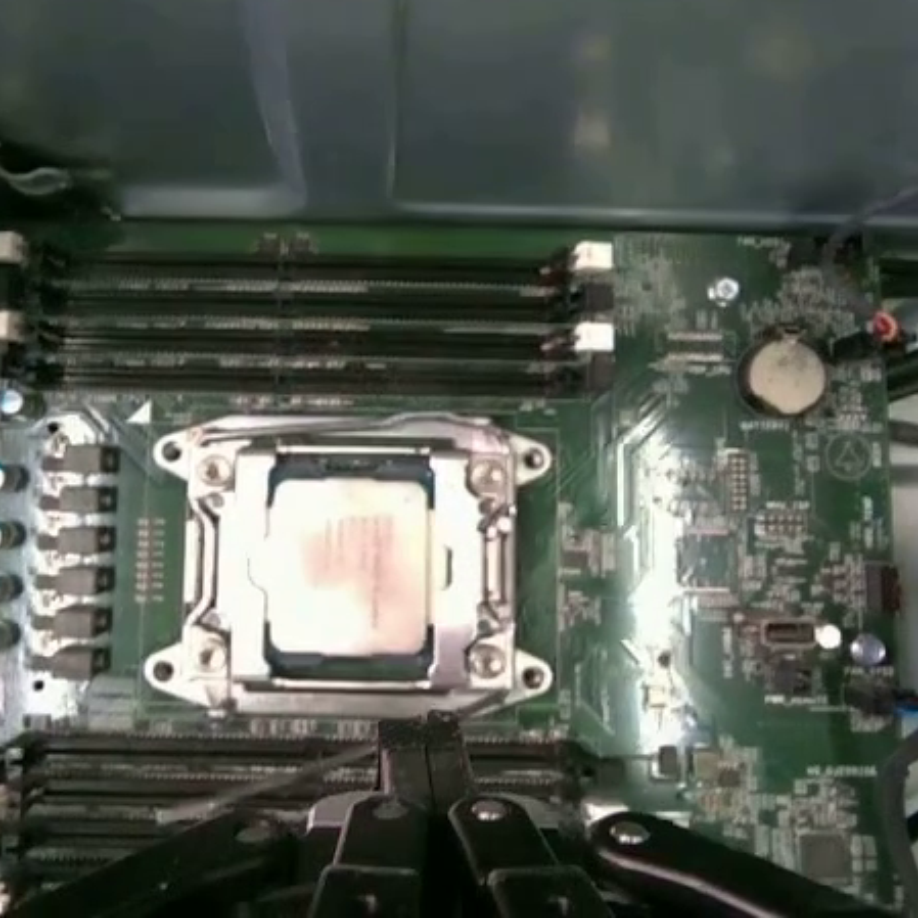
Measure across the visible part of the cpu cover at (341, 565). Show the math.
Actual size ~ 8.3 cm
Edges: (184, 567), (513, 564)
Size in the image = sqrt((513 - 184)**2 + (567 - 564)**2) = 329 px
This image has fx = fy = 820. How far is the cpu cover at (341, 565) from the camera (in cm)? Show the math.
Depth = focal length * actual size / size in the image = 820 * 8.3 / 329 = 20.7 cm
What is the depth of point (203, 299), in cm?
21.3
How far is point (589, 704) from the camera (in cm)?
20.7
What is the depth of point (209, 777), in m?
0.202
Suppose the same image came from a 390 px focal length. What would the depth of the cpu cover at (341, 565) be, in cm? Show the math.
Depth = focal length * actual size / size in the image = 390 * 8.3 / 329 = 9.8 cm
